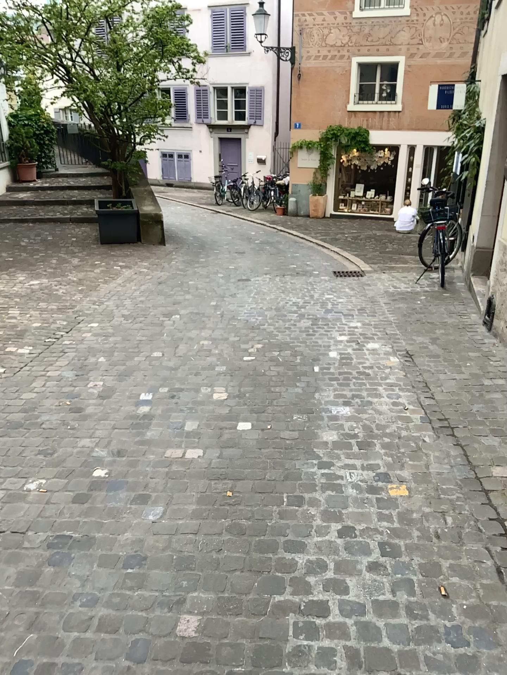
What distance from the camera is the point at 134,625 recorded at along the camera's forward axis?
6.17ft

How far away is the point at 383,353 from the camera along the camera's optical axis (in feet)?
14.2

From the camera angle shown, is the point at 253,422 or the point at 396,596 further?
the point at 253,422

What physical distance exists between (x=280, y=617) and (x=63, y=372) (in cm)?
273

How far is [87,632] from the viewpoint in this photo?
73.0 inches

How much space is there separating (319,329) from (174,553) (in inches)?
118

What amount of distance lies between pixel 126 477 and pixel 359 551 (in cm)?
117

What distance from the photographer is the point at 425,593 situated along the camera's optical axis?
1.99 m

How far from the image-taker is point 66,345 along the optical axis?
4648 millimetres

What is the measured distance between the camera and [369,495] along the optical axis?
255cm

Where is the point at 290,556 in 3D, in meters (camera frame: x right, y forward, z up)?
(0.15, 2.18, -0.88)

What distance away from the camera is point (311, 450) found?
296 centimetres

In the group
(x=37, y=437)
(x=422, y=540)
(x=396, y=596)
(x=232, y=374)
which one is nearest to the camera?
(x=396, y=596)

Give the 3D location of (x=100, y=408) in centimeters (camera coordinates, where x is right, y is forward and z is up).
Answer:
(-94, 350, -49)

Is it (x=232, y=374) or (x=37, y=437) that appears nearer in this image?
(x=37, y=437)

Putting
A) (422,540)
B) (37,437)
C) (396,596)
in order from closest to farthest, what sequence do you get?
(396,596) → (422,540) → (37,437)

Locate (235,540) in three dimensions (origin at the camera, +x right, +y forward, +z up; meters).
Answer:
(-0.07, 2.28, -0.85)

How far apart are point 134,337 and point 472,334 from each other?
111 inches

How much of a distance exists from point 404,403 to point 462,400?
363 mm

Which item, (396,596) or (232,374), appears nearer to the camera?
(396,596)

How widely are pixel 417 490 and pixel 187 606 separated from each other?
1.18 meters

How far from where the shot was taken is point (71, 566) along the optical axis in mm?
2152

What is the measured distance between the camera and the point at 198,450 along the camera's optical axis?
9.78 feet
